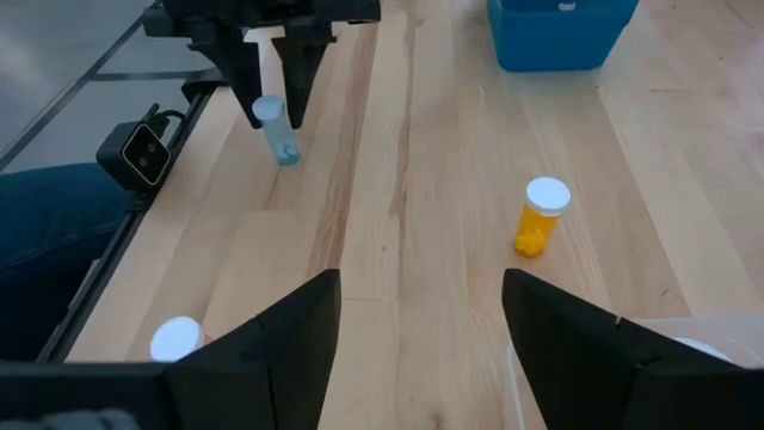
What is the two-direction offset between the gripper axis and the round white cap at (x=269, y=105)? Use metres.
The move is 0.106 m left and 0.030 m up.
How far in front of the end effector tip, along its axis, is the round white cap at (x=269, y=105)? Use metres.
0.233 m more.
